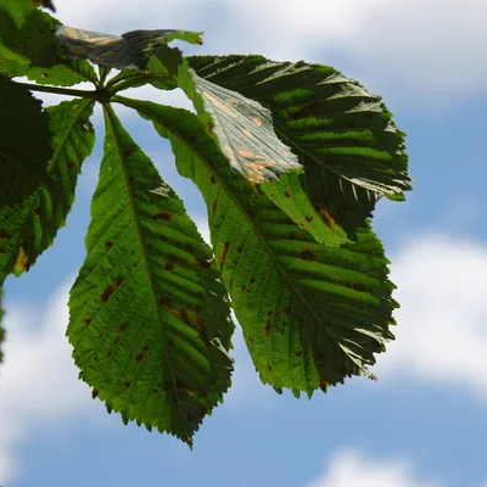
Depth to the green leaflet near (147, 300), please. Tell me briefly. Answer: It's 78.1 cm away.
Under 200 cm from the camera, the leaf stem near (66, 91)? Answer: yes
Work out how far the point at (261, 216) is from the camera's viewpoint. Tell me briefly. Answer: The point at (261, 216) sits about 75.9 cm away.
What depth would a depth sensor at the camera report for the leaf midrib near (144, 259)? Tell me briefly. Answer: Looks like 77.7 cm.
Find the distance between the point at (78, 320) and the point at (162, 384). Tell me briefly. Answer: Best guess: 5.5 cm.
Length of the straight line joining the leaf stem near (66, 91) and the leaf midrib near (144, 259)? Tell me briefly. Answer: Somewhere around 10.2 cm.
